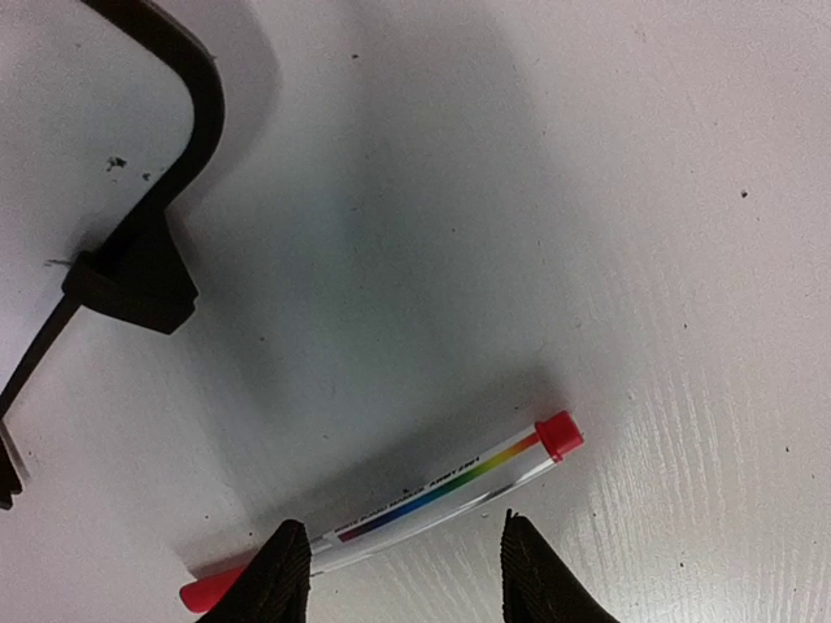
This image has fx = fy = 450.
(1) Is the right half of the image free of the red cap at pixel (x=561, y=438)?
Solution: no
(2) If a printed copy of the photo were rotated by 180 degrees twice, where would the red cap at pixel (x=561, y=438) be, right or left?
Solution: right
